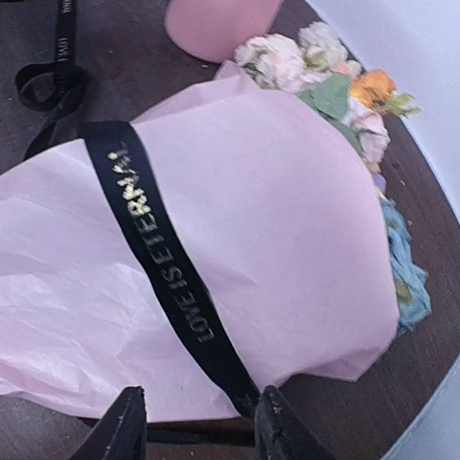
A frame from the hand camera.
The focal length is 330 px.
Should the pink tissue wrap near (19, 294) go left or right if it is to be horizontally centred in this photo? right
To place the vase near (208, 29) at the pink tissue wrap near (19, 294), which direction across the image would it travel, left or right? left
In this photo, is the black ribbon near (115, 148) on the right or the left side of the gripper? left
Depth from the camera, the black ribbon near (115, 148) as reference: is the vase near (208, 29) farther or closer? farther
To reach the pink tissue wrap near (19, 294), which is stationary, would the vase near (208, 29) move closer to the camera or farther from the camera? closer
